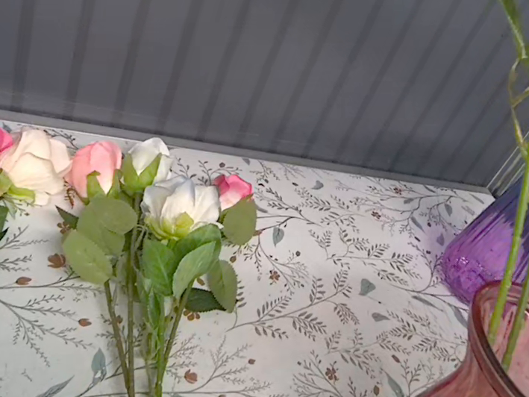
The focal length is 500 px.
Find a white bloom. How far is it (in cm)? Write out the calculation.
Position in the image: (180, 204)
Edge pixels: (146, 219), (217, 191)
Span in the image = sqrt((217 - 146)**2 + (219 - 191)**2) = 76 px
True span ~ 7.2 cm
Distance from the camera = focal length * true span / span in the image = 500 * 7.2 / 76 = 47.4 cm
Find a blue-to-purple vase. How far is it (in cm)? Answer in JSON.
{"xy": [473, 260], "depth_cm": 62.6}
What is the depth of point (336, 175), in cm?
75.0
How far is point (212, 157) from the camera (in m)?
0.66
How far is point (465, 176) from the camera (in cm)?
94.1
